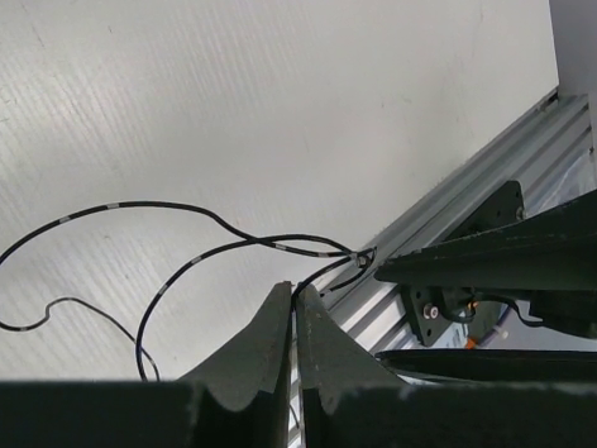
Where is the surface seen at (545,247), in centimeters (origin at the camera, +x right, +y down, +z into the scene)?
(6.3, 0.6, 12.5)

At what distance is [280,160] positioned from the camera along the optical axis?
316mm

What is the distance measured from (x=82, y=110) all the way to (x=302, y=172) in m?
0.142

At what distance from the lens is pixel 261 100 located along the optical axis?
11.92 inches

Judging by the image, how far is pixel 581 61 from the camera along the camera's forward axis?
60.0 centimetres

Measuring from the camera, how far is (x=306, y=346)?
3.69 inches

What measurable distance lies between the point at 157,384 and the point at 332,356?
5.8 centimetres

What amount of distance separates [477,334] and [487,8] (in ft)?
1.025

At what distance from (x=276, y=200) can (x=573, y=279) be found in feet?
0.692

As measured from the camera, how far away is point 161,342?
0.898 feet

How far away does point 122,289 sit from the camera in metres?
0.256

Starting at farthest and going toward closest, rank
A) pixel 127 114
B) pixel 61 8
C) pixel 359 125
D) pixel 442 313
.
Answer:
pixel 442 313 > pixel 359 125 > pixel 127 114 > pixel 61 8

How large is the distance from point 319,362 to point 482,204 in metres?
0.421

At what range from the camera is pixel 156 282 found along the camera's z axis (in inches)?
10.58

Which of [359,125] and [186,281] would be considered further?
[359,125]

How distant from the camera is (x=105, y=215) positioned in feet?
0.813

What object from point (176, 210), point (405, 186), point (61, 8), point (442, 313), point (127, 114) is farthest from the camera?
point (442, 313)

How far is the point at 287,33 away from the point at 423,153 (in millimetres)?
162

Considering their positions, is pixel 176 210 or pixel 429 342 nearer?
pixel 176 210

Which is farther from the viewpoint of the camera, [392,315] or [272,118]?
[392,315]

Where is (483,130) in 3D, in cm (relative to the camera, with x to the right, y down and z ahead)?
(17.6, -8.8, 47.1)

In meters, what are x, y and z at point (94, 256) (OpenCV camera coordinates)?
(-0.101, 0.016, 0.246)

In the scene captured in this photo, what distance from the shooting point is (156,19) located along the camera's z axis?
256 millimetres
